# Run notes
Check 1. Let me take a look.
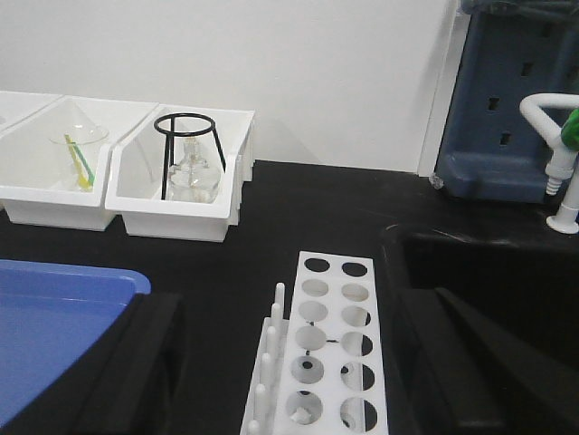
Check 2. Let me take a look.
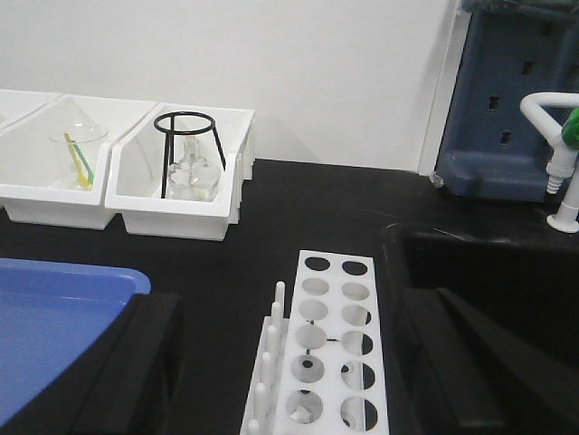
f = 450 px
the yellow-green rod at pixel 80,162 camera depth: 64 cm
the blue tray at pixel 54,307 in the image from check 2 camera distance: 47 cm
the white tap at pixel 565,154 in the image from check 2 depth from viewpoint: 45 cm
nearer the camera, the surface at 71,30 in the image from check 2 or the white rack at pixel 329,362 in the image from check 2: the white rack at pixel 329,362 in the image from check 2
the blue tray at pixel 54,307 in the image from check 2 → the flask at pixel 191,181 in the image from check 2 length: 24 cm
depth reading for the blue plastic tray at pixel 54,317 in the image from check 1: 46 cm
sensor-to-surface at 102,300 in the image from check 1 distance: 48 cm
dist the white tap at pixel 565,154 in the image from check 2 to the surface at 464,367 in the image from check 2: 45 cm
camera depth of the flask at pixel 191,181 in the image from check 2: 63 cm
